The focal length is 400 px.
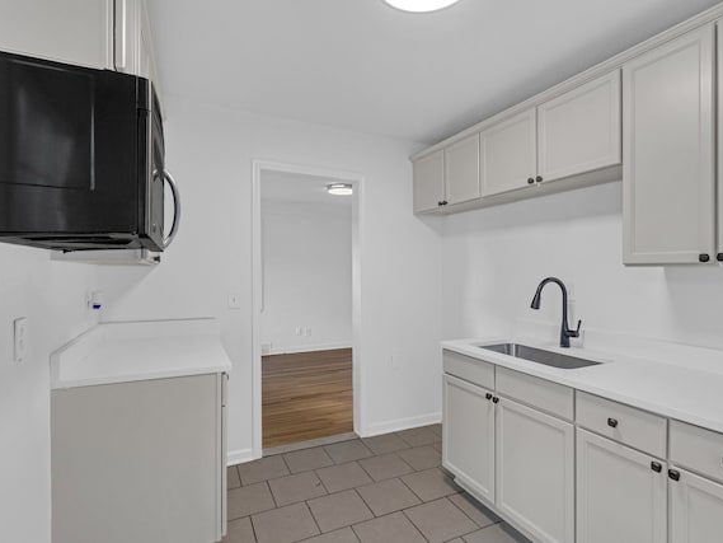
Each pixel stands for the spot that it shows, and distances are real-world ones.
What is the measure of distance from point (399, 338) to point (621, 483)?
6.58 ft

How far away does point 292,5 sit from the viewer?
1.72 meters

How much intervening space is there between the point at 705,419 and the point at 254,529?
1992 mm

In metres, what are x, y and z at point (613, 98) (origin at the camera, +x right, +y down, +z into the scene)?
(1.16, -0.80, 1.83)

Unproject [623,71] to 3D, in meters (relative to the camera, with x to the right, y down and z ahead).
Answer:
(1.18, -0.90, 1.79)

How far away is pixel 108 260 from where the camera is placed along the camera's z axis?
4.81 feet

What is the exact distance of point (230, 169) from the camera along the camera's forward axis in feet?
9.21

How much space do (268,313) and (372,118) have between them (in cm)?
409

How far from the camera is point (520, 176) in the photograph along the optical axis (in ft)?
7.72

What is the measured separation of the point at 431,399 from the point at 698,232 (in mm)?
2420

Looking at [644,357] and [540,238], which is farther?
[540,238]

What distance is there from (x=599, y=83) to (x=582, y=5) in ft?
1.21

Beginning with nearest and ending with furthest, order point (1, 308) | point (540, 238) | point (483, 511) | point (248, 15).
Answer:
point (1, 308), point (248, 15), point (483, 511), point (540, 238)

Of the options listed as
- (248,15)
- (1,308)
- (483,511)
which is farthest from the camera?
(483,511)

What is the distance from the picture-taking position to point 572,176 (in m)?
2.05

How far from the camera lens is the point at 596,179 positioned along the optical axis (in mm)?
2141

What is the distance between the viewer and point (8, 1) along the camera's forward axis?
0.76 metres

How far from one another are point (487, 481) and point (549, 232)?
153cm

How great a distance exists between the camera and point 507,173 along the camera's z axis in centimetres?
245

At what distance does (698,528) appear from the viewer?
4.09 feet

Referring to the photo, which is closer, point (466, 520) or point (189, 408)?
point (189, 408)

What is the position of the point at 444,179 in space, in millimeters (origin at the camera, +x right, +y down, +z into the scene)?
(623, -689, 3023)

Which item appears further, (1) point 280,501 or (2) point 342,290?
(2) point 342,290
